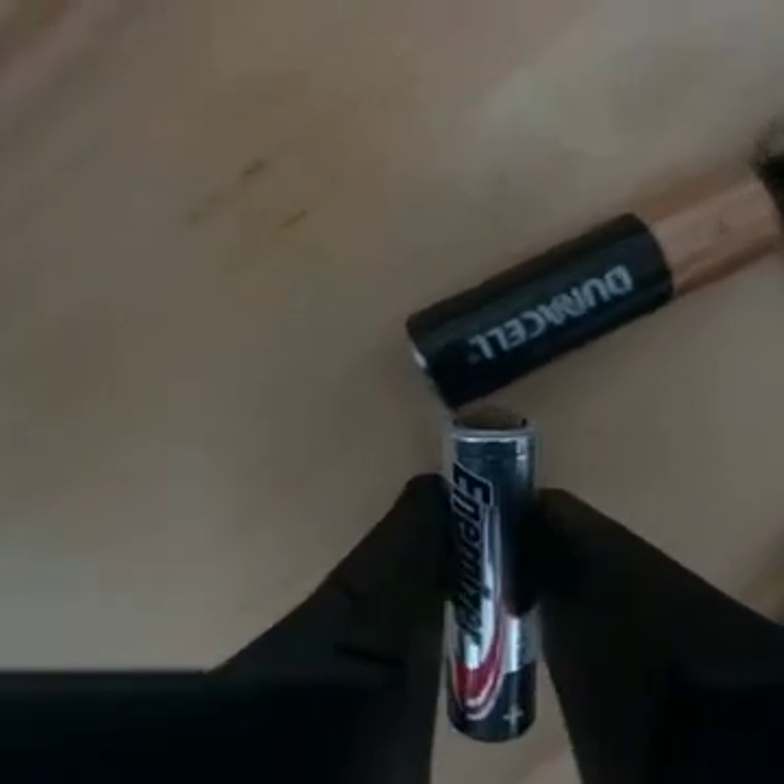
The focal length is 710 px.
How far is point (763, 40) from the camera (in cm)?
8.8
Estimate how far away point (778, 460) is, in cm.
10.7
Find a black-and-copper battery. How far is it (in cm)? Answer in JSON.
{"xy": [491, 334], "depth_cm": 8.4}
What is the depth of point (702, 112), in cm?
9.0
